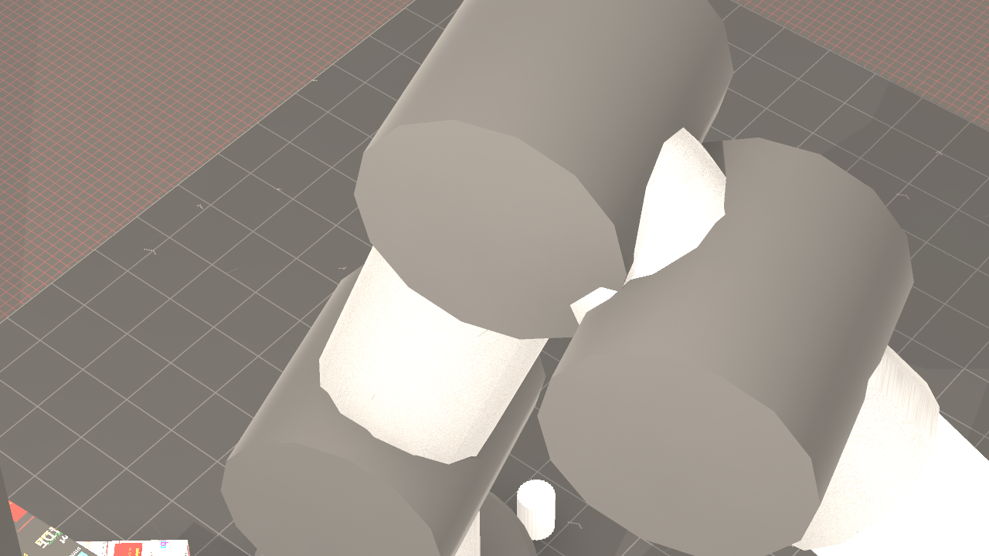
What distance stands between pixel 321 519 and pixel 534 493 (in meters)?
0.180

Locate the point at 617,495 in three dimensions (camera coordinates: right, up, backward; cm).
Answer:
(4.3, -7.6, -86.4)

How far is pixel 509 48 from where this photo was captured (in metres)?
0.839

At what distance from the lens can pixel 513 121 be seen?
81.4 centimetres

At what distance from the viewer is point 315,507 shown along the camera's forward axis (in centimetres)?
101.2

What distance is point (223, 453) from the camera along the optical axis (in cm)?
122.0

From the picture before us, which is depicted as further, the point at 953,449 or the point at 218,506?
the point at 218,506

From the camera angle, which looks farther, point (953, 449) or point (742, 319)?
point (953, 449)

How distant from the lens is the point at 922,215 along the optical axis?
4.364 ft

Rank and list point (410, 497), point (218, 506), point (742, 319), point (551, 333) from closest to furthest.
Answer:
point (742, 319) < point (551, 333) < point (410, 497) < point (218, 506)

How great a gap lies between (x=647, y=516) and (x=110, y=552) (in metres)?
0.365

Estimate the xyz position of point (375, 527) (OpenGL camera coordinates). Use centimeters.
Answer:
(-4.9, -10.2, -100.4)

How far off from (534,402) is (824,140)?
36.2cm

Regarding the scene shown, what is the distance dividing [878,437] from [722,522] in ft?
0.205

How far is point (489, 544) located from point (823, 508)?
0.987 feet

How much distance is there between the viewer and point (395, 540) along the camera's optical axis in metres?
1.004

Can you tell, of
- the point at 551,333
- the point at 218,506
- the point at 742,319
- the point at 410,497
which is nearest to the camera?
the point at 742,319

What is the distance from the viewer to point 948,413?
48.63 inches

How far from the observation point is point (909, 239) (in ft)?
4.323

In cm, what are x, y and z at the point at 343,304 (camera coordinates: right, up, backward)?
(-6.4, -1.1, -104.8)

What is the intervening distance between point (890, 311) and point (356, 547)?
0.877ft

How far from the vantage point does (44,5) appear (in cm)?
272.8
